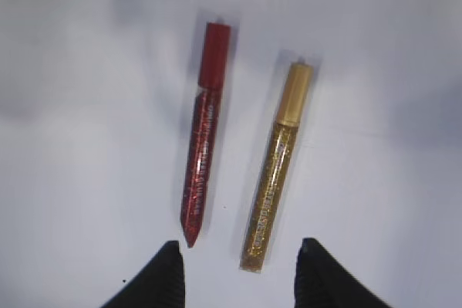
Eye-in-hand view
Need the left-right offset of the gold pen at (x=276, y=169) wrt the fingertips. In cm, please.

right by 2.3

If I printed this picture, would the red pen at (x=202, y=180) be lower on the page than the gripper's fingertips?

no

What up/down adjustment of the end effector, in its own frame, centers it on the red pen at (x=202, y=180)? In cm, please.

down by 2.2

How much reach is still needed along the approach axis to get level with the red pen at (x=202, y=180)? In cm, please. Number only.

9.9

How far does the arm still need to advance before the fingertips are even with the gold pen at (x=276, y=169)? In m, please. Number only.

0.092

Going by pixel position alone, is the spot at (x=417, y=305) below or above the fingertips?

below

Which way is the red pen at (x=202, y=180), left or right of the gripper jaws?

left

